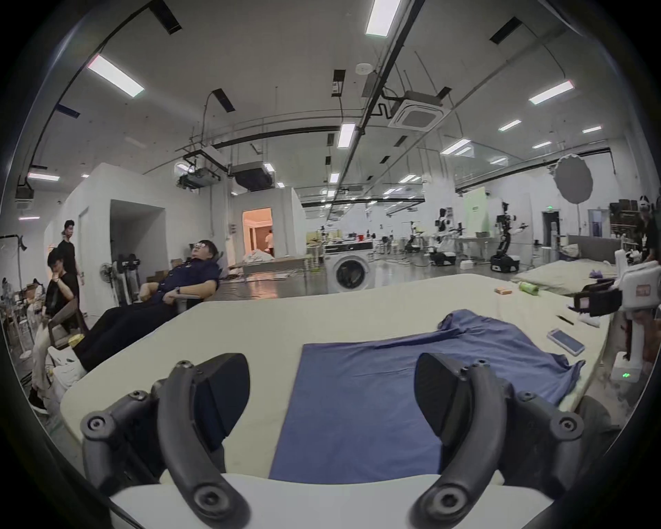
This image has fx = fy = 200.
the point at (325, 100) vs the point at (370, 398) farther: The point at (325, 100).
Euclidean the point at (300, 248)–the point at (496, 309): 7.26 meters.
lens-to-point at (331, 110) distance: 5.09 meters.
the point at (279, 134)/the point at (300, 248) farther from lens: The point at (300, 248).
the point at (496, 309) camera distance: 0.61 meters.
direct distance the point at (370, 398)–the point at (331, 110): 7.15 meters.
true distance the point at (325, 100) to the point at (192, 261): 6.05 meters.
